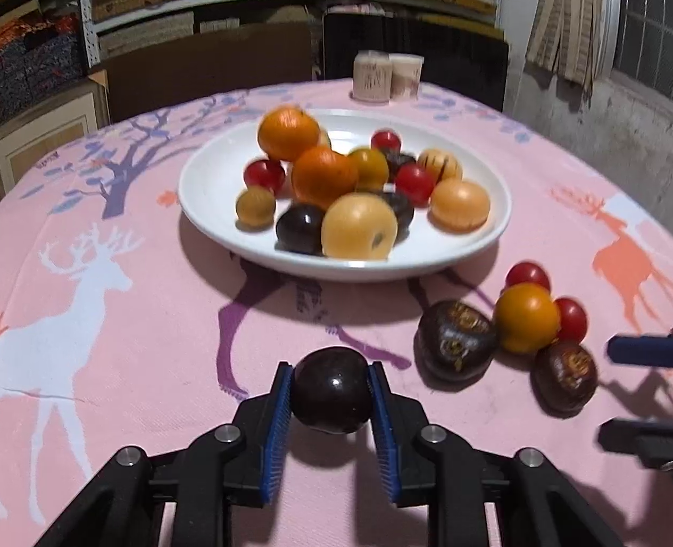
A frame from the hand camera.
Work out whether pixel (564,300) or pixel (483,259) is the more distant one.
pixel (483,259)

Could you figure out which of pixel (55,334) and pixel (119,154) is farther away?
pixel (119,154)

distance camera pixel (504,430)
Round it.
approx. 13 centimetres

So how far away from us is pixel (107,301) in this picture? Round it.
approx. 17 centimetres

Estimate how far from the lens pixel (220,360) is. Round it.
approx. 15 centimetres

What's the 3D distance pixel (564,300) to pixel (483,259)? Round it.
approx. 7 centimetres

